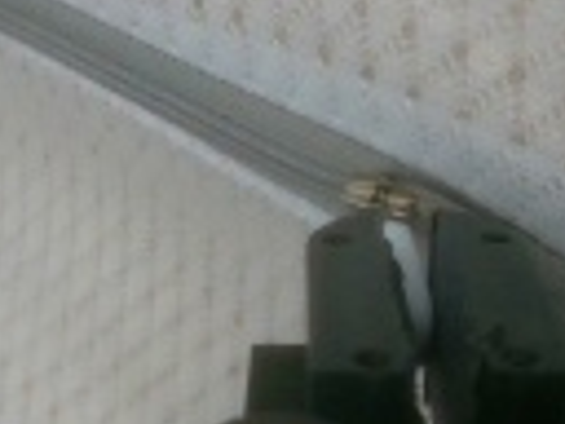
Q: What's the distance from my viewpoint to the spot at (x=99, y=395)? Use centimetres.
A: 17 centimetres or so.
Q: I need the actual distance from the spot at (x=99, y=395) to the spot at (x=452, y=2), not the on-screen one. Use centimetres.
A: Roughly 9 centimetres in a straight line.
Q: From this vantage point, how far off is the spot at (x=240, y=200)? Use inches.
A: About 6 inches.
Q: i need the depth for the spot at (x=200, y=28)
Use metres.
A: Approximately 0.17 metres.
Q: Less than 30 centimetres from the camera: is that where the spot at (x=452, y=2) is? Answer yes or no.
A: yes
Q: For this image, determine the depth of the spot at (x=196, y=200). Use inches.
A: Its depth is about 7 inches.
